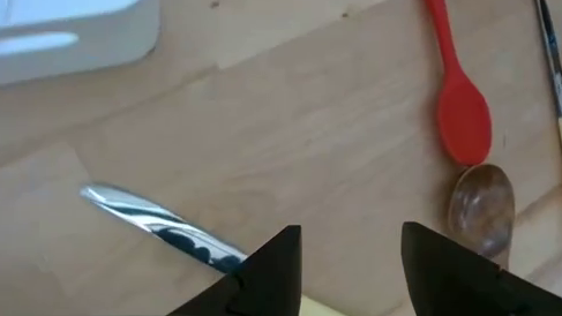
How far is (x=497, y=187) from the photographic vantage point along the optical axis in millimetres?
246

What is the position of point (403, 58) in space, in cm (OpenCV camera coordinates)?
(8.5, -7.0, 25.6)

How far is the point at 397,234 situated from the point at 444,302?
0.593 feet

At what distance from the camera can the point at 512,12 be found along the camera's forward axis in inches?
11.00

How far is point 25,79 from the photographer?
8.09 inches

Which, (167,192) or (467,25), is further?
(467,25)

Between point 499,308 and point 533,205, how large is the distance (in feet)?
0.893

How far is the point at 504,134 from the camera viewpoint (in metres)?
0.271

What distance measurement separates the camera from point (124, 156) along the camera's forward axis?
0.215 meters

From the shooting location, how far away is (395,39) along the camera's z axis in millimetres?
256

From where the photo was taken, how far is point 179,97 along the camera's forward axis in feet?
0.732

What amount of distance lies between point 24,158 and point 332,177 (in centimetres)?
17.0

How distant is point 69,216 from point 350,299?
172 millimetres

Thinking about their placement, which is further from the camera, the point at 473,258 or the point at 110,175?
the point at 110,175

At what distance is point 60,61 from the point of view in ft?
0.634

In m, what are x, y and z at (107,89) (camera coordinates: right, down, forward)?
(-0.095, -0.038, 0.215)

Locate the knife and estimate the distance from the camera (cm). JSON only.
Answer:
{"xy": [162, 227], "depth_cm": 21.5}

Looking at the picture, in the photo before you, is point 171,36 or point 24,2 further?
point 171,36
